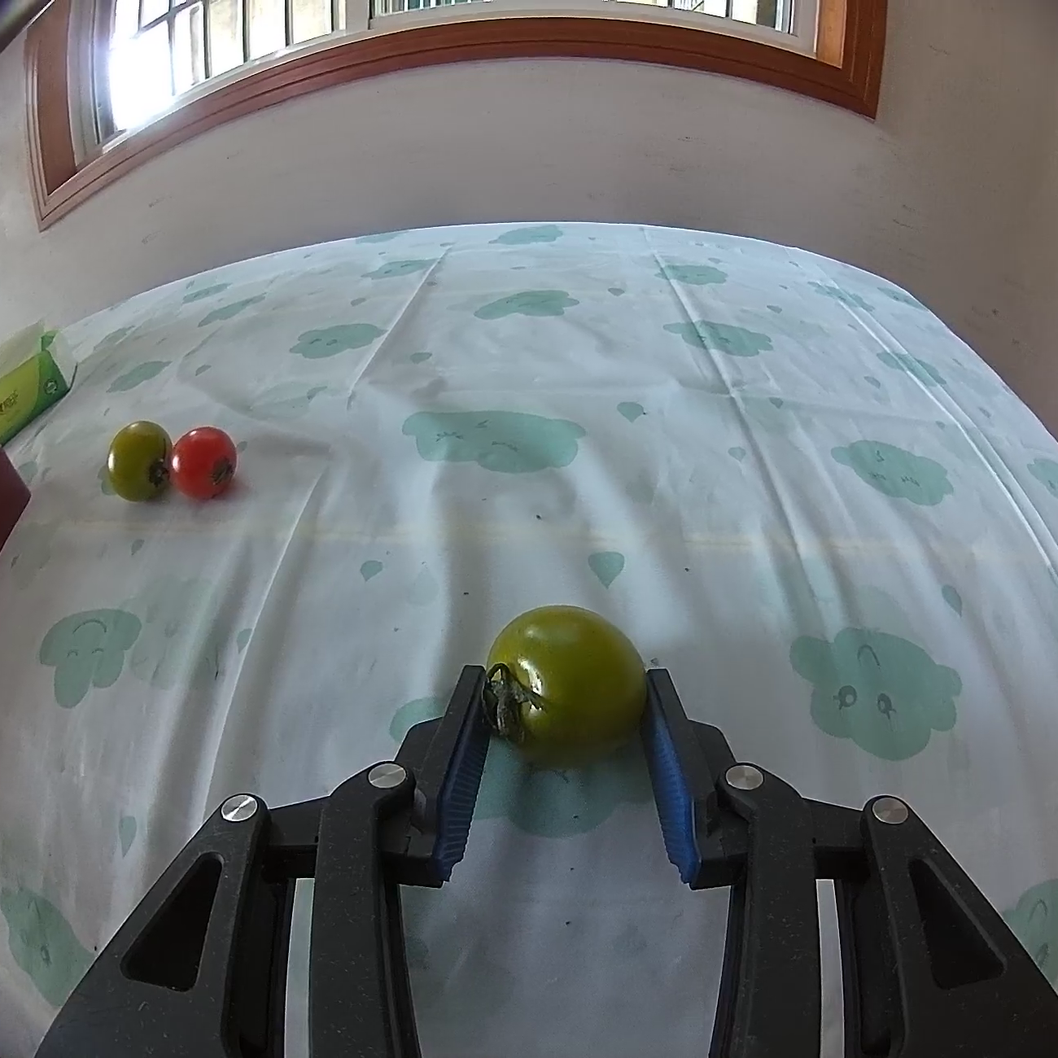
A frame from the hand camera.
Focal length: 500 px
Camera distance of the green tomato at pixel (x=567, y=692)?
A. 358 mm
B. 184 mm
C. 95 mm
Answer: C
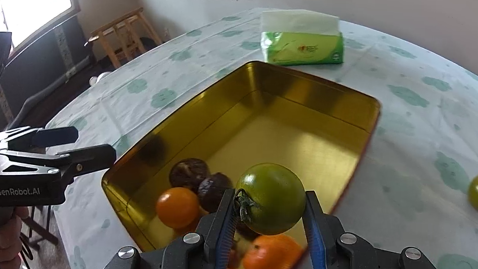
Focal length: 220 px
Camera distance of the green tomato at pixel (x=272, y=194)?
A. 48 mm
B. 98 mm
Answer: B
